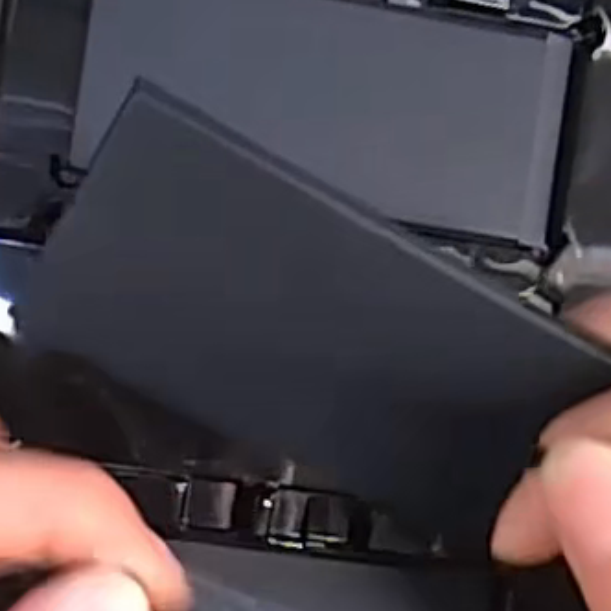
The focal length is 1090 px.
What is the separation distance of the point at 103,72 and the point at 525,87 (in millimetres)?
96

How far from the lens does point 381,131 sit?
0.824 ft

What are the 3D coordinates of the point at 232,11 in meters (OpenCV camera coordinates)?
(-0.016, -0.065, 0.243)

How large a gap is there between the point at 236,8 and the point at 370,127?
0.040 metres

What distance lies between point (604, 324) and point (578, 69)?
0.100 meters

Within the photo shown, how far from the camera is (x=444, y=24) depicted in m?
0.253

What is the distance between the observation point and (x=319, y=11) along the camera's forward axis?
248 mm

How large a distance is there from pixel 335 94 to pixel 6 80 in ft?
0.239

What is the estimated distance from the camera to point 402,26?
251 mm

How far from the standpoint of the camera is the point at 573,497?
157mm

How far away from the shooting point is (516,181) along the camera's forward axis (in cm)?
25.3

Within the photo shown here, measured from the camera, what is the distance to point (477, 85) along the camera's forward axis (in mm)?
253

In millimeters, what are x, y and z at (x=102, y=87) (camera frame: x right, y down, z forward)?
(-44, -48, 237)

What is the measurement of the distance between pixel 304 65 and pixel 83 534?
132 millimetres

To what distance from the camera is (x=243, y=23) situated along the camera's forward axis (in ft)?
0.799

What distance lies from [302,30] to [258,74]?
1.4 centimetres

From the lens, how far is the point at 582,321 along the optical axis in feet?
0.575

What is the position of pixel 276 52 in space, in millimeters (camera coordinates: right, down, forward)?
(-7, -57, 246)
